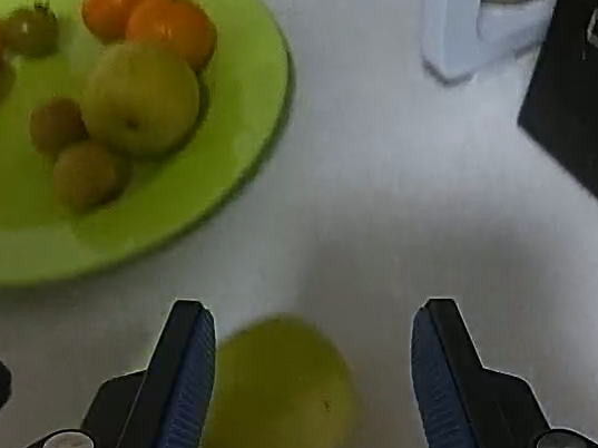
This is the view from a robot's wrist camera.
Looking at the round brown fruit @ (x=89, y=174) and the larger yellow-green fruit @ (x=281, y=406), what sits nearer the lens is the larger yellow-green fruit.
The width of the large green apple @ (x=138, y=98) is 4.6 centimeters.
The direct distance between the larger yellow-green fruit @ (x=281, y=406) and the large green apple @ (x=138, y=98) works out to 13.7 centimeters.
